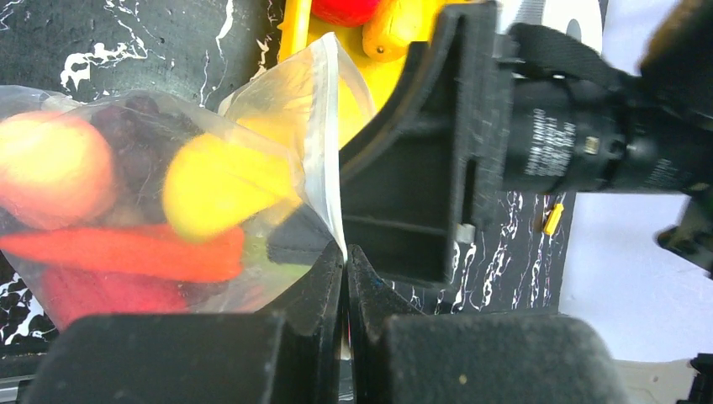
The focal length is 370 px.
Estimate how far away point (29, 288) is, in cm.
25.7
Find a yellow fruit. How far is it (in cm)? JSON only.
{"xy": [392, 29], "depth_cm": 35.9}
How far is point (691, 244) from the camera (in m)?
0.162
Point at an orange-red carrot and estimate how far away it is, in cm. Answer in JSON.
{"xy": [145, 250], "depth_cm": 21.1}
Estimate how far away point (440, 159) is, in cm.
13.6
